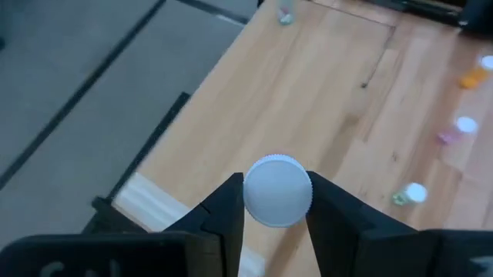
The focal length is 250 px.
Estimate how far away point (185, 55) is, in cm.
166.1
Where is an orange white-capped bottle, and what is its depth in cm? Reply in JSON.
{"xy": [476, 76], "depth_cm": 43.3}
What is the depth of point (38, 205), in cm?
140.3
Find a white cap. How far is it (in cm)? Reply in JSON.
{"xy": [278, 189], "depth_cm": 9.4}
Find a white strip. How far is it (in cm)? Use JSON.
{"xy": [142, 201], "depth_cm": 30.7}
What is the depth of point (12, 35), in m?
2.000
